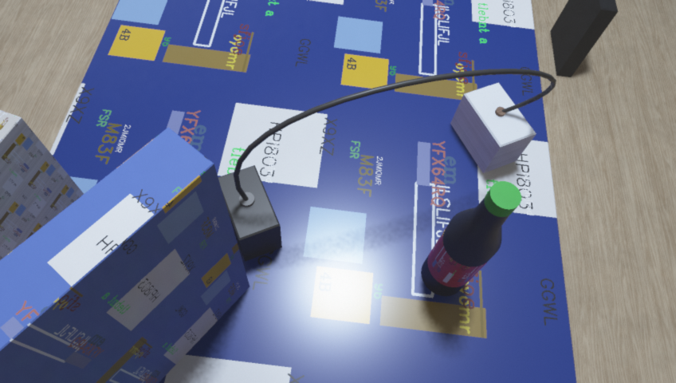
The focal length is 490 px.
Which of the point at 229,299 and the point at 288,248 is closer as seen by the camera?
the point at 229,299

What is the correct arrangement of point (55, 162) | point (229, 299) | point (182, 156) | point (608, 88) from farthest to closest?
point (608, 88), point (229, 299), point (55, 162), point (182, 156)

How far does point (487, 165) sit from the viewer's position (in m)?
0.73

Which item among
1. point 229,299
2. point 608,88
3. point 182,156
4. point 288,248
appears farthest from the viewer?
point 608,88

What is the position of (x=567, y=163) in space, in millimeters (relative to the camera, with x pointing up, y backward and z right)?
(94, -1635, 759)

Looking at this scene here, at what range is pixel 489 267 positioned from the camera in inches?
26.64

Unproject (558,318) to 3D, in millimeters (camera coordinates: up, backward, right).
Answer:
(-167, -649, 290)

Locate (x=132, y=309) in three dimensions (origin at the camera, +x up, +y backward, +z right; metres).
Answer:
(-0.098, -0.410, -0.170)

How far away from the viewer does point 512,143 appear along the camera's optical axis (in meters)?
0.69

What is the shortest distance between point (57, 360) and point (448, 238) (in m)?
0.38

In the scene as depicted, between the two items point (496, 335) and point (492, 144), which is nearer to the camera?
point (496, 335)

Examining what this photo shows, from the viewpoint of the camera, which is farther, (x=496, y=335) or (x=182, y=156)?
(x=496, y=335)

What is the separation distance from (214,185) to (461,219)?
0.27 m

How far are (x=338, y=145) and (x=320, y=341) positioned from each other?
11.54 inches

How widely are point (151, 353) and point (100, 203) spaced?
223 mm

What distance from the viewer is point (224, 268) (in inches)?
20.65

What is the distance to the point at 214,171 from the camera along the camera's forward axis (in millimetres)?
379

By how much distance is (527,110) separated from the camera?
81.2cm

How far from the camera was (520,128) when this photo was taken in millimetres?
697

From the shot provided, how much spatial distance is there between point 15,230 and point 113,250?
0.27m

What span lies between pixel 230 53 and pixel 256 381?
0.52m

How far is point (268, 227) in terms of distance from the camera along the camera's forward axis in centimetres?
59.9

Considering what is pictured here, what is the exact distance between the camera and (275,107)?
78.0cm
